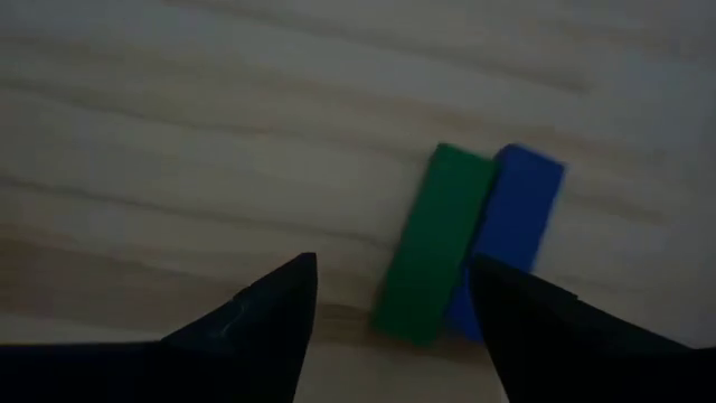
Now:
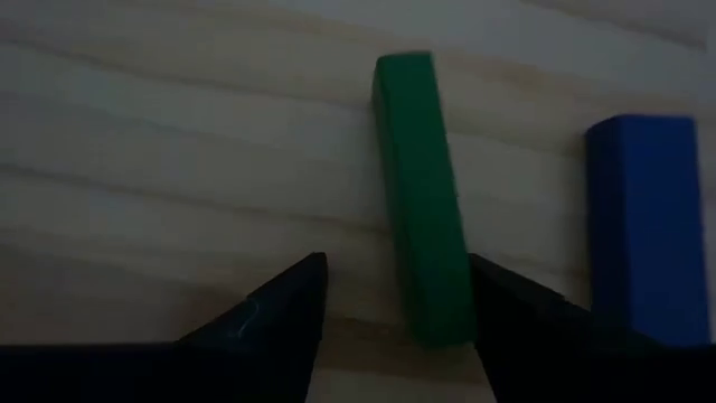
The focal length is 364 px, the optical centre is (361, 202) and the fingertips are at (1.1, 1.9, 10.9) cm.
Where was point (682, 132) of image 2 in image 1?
[551, 171]
